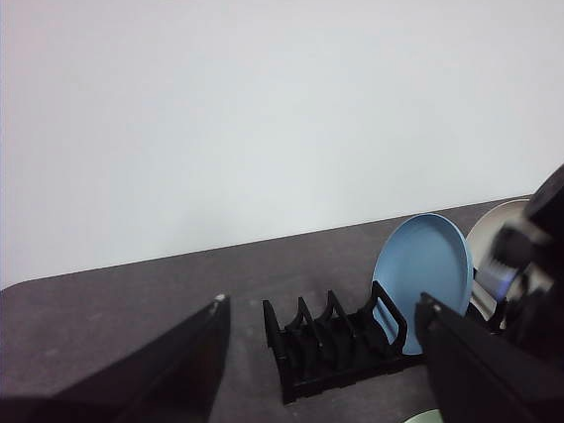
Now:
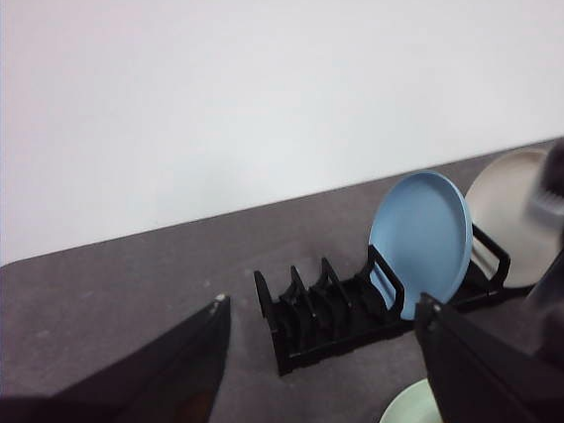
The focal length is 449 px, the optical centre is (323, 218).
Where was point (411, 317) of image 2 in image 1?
[413, 352]
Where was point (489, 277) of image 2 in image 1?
[487, 319]
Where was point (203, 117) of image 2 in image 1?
[221, 153]
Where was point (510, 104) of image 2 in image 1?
[508, 157]
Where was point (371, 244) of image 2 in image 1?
[375, 280]
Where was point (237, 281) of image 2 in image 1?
[243, 311]
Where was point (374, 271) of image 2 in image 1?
[377, 307]
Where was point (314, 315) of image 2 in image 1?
[321, 345]
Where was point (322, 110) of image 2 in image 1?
[332, 153]
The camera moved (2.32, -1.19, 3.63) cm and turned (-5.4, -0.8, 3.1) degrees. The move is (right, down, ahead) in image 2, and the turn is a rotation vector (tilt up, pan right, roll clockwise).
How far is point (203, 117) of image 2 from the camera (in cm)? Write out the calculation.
Match in image 1: (221, 153)
Lens distortion: small
Without the rotation = (221, 153) rotated by (5.4, 0.8, -3.1) degrees = (221, 115)
Shift in x = 221 - 203 = 18 px
Pixels from centre = 221 - 323 = -102 px
Depth = (focal length * move right - pixels from centre * move ahead) / shift = (449 * 2.32 - (-102) * 3.63) / 18 = (1041.68 - (-370.26)) / 18 = 1411.94 / 18 = 78.4 cm
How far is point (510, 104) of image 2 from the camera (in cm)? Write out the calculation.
Match in image 1: (508, 157)
Lens distortion: small
Without the rotation = (508, 157) rotated by (5.4, 0.8, -3.1) degrees = (514, 102)
Shift in x = 514 - 510 = 4 px, too small to triangulate
Depth ~ 95.6 cm
